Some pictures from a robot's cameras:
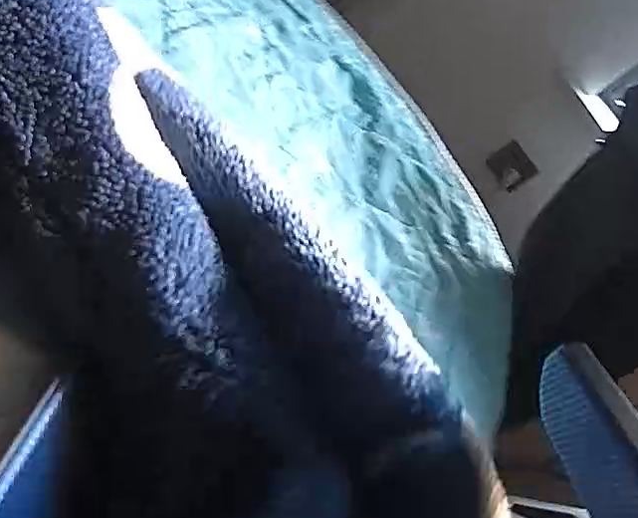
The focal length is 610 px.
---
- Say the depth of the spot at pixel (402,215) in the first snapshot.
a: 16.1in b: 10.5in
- a
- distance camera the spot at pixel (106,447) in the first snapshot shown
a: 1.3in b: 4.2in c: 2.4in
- b
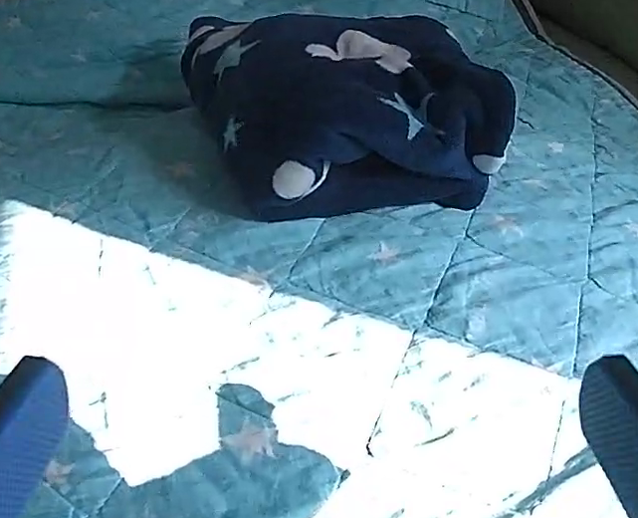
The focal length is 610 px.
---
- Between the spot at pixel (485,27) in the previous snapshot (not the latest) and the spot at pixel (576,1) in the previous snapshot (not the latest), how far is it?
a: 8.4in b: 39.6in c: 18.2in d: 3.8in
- a
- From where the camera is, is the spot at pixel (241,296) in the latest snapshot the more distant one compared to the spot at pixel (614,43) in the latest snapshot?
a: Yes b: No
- b
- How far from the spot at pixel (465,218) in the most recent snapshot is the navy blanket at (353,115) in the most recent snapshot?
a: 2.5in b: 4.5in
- b
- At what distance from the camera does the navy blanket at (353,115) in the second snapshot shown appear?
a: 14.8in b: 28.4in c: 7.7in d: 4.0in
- a
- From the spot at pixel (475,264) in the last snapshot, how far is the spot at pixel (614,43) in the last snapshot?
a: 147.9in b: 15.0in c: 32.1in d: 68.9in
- c
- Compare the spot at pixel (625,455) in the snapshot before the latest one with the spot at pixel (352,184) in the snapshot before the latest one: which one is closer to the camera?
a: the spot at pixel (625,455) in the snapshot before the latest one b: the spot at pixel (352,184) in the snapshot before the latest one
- a
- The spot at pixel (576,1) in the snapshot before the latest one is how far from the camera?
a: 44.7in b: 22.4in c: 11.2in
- a
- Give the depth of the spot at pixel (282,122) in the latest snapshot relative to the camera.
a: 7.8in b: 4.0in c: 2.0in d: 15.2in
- d
